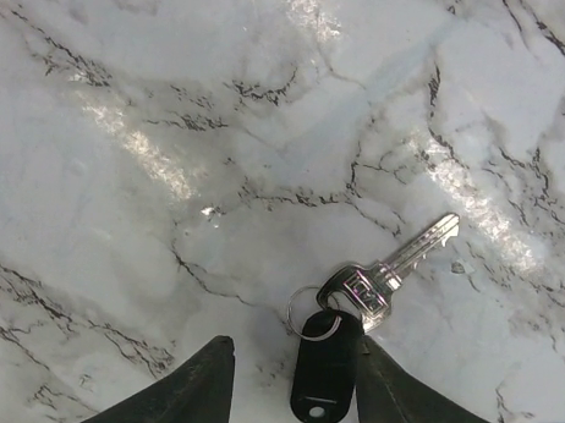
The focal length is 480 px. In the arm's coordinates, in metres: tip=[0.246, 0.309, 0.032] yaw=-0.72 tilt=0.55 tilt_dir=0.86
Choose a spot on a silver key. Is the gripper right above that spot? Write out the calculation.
Silver key: pixel (369, 286)
Where the gripper would land: (294, 322)
Error right in the image ~ 0.026 m
Error up in the image ~ 0.014 m
Image right, in the arm's axes = (cos(yaw), sin(yaw)) = (cos(-0.72), sin(-0.72)) = (0.752, -0.659)
Image up, in the arm's axes = (-sin(yaw), cos(yaw)) = (0.659, 0.752)
Move = error right * image right + error up * image up = 0.026 * (0.752, -0.659) + 0.014 * (0.659, 0.752) = (0.029, -0.007) m
Target = tip + move = (0.246, 0.309) + (0.029, -0.007) = (0.275, 0.302) m
Distance to move = sqrt(0.029**2 + (-0.007)**2) = 0.030 m
Lined up (within 0.02 m)? 0.030 >= 0.02, so no
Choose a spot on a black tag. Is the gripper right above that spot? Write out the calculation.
Black tag: pixel (325, 372)
Where the gripper would land: (294, 322)
Error right in the image ~ 0.012 m
Error up in the image ~ -0.018 m
Image right, in the arm's axes = (cos(yaw), sin(yaw)) = (cos(-0.72), sin(-0.72)) = (0.752, -0.659)
Image up, in the arm's axes = (-sin(yaw), cos(yaw)) = (0.659, 0.752)
Move = error right * image right + error up * image up = 0.012 * (0.752, -0.659) + (-0.018) * (0.659, 0.752) = (-0.003, -0.021) m
Target = tip + move = (0.246, 0.309) + (-0.003, -0.021) = (0.243, 0.288) m
Distance to move = sqrt((-0.003)**2 + (-0.021)**2) = 0.021 m
Lined up (within 0.02 m)? 0.021 >= 0.02, so no
